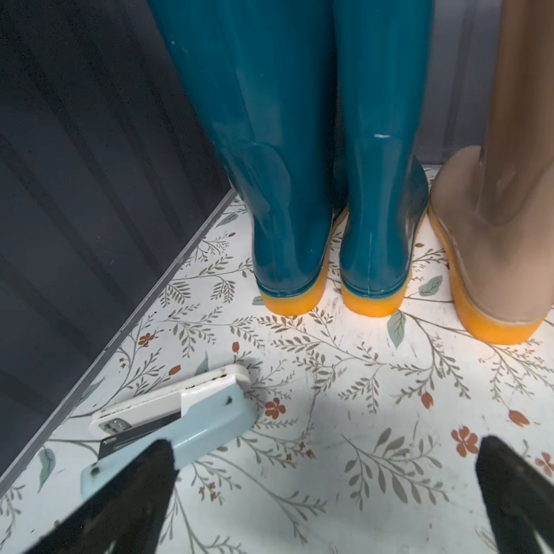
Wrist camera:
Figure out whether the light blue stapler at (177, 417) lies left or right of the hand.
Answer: I'd say left.
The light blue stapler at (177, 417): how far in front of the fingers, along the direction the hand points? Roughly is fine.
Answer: 8 centimetres.
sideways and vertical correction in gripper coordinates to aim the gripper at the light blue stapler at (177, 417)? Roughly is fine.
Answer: Move the gripper 9 centimetres left and 8 centimetres down.
